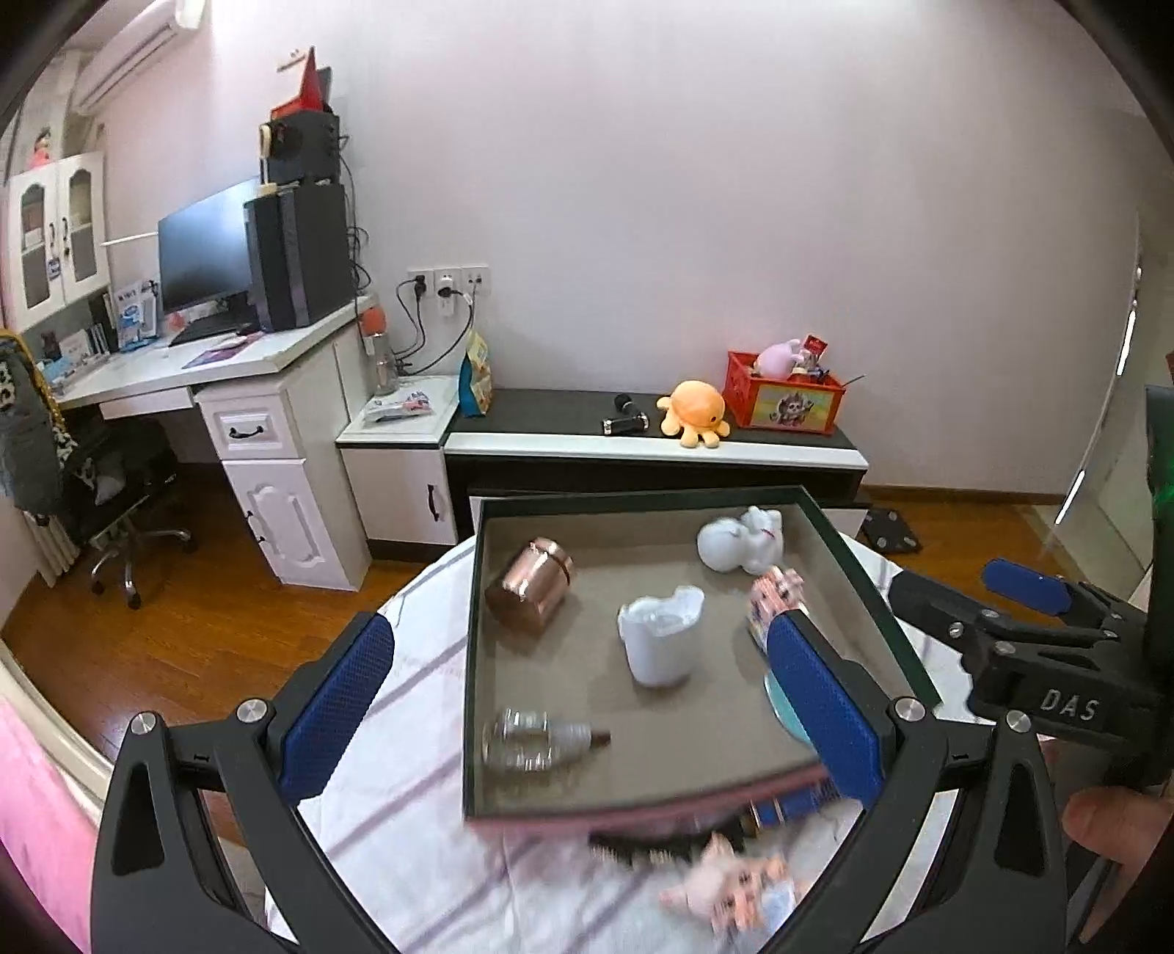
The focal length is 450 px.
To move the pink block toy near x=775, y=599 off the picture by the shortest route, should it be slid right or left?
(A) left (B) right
(B)
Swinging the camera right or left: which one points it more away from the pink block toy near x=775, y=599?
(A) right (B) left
(B)
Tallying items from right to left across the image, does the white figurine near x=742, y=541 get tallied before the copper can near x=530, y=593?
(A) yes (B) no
(A)
